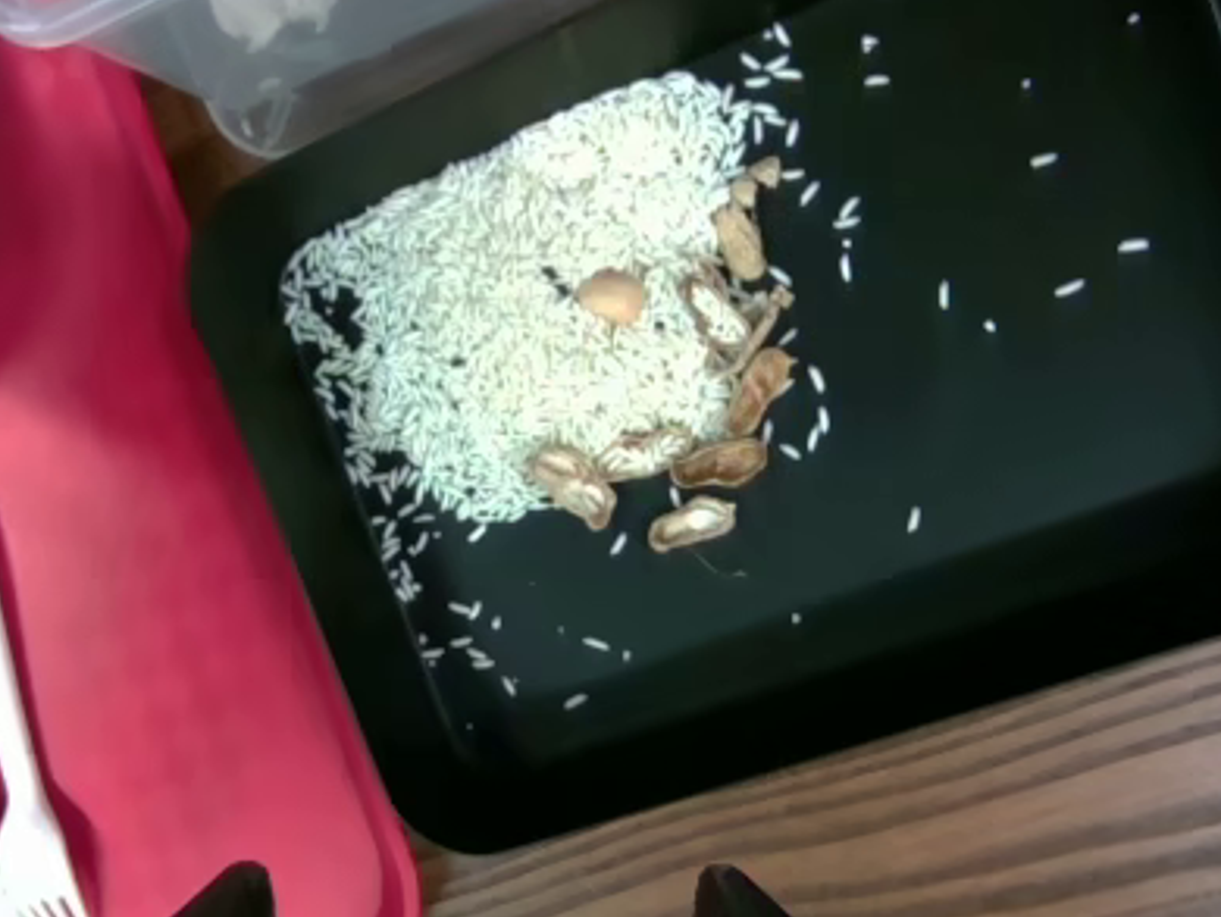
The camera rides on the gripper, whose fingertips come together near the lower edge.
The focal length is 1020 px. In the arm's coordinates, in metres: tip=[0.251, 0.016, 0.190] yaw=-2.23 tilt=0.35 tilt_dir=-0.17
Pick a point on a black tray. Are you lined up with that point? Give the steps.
Black tray: pixel (1100, 436)
Where the gripper would land: (605, 579)
Gap right in the image ≈ 0.126 m
Gap up in the image ≈ 0.041 m
Image right, in the arm's axes = (cos(yaw), sin(yaw)) = (cos(-2.23), sin(-2.23)) = (-0.612, -0.790)
Image up, in the arm's axes = (-sin(yaw), cos(yaw)) = (0.790, -0.612)
Move = gap right × image right + gap up × image up = 0.126 × (-0.612, -0.790) + 0.041 × (0.790, -0.612) = (-0.045, -0.125) m
New position = tip + move = (0.251, 0.016) + (-0.045, -0.125) = (0.206, -0.109) m
Distance to move = √((-0.045)² + (-0.125)²) = 0.133 m
Lined up (within 0.02 m)? 0.133 ≥ 0.02, so no
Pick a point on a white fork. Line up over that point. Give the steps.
White fork: pixel (36, 868)
Where the gripper would land: (605, 579)
Gap right in the image ≈ -0.184 m
Gap up in the image ≈ -0.102 m
Image right, in the arm's axes = (cos(yaw), sin(yaw)) = (cos(-2.23), sin(-2.23)) = (-0.612, -0.790)
Image up, in the arm's axes = (-sin(yaw), cos(yaw)) = (0.790, -0.612)
Move = gap right × image right + gap up × image up = -0.184 × (-0.612, -0.790) + (-0.102) × (0.790, -0.612) = (0.032, 0.208) m
New position = tip + move = (0.251, 0.016) + (0.032, 0.208) = (0.283, 0.224) m
Distance to move = √(0.032² + 0.208²) = 0.210 m
Already lined up (within 0.02 m)? 0.210 ≥ 0.02, so no
